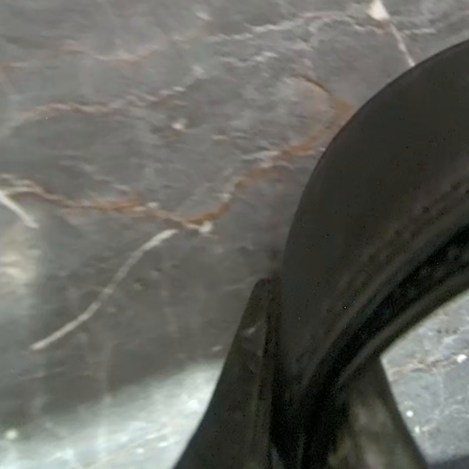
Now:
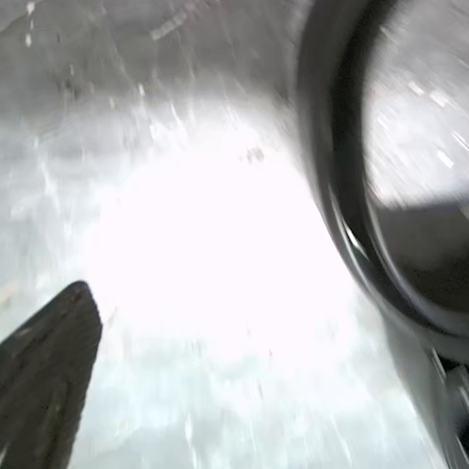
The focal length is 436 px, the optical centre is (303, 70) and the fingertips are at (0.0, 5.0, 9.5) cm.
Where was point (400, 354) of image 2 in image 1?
out of view
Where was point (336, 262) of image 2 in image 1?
out of view
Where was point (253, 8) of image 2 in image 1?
[220, 278]
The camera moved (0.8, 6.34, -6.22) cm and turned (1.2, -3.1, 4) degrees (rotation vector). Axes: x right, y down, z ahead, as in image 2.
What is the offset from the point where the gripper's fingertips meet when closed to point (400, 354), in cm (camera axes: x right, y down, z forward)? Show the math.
Same point in image 1: out of view, so can't triangulate
Depth ≈ 18.7 cm
Right of the camera ≈ 4.2 cm
Down from the camera ≈ 11.4 cm
From the fingertips = (right, down, depth) - fingertips = (4.2, 11.4, 18.7) - (0.0, 5.0, 9.5) = (4.2, 6.4, 9.2) cm
Between the fingers? no
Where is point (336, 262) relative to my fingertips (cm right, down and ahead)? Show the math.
Same point in image 1: out of view, so can't triangulate
Depth ≈ 17.3 cm
Right of the camera ≈ 1.3 cm
Down from the camera ≈ 7.2 cm
From the fingertips = (right, down, depth) - fingertips = (1.3, 7.2, 17.3) - (0.0, 5.0, 9.5) = (1.3, 2.2, 7.8) cm
Between the fingers? no
